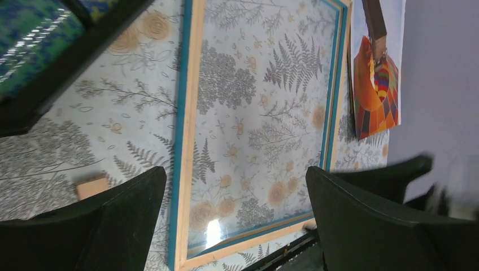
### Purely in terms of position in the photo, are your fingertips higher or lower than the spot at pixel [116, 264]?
Higher.

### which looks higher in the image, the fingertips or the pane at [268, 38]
The pane at [268, 38].

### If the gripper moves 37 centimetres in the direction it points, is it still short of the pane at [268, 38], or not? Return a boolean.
False

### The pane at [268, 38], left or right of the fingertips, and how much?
4.4 centimetres right.

